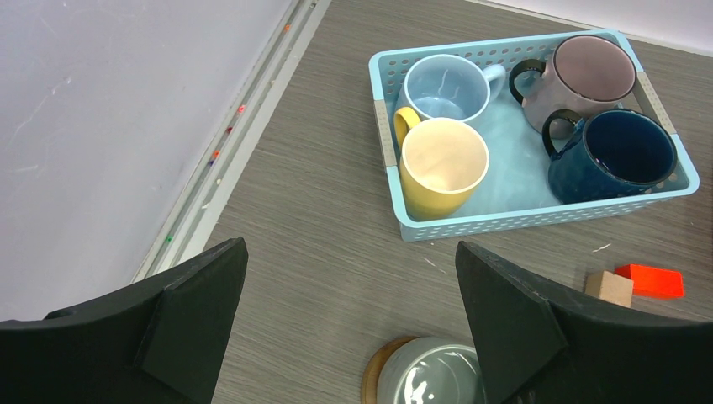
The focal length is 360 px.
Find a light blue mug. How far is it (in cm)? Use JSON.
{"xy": [449, 90], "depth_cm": 42.4}
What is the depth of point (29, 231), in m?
0.304
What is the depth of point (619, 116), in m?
0.371
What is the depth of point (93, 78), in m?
0.316
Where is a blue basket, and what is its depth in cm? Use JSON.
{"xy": [511, 202], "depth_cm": 42.4}
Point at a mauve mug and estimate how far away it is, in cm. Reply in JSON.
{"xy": [585, 82], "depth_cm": 38.5}
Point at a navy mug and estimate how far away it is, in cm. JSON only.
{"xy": [617, 157], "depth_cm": 40.6}
